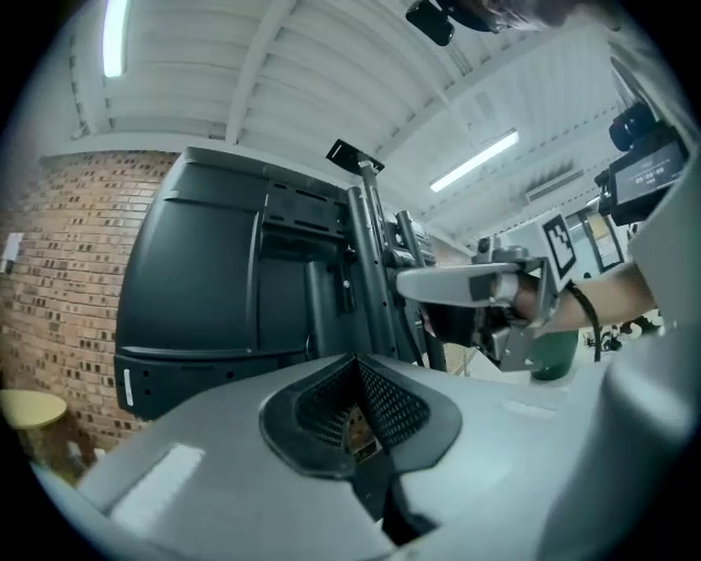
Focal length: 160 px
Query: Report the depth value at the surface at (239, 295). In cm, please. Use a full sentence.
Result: The range from the camera to the surface at (239, 295) is 27.2 cm.
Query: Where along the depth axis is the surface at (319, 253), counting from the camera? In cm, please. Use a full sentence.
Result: The surface at (319, 253) has a depth from the camera of 38.9 cm.
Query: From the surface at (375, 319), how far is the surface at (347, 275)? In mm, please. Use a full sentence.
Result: Measured in 3D, the distance from the surface at (375, 319) to the surface at (347, 275) is 132 mm.
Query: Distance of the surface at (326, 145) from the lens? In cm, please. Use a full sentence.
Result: The distance from the camera to the surface at (326, 145) is 135.9 cm.
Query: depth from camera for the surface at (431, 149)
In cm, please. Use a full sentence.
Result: The distance between the lens and the surface at (431, 149) is 144.1 cm.
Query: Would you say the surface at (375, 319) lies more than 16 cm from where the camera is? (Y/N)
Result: Y
